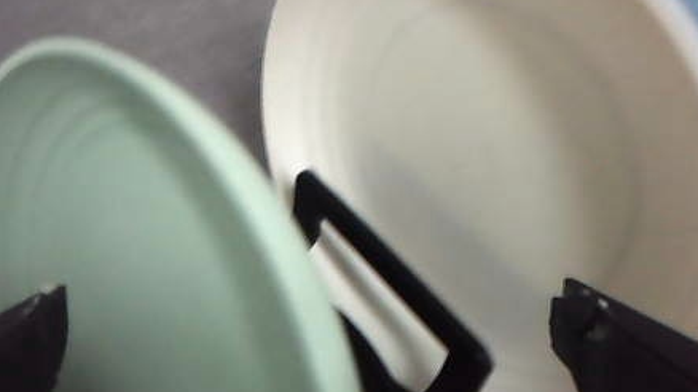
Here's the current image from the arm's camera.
The plate at (499, 86) sits 26.1 centimeters from the camera.
From the hand camera's perspective, the plate at (499, 86) is offset from the gripper centerline by 0.5 centimeters up.
With respect to the gripper tips, the lateral displacement of the plate at (499, 86) is 6.7 centimeters right.
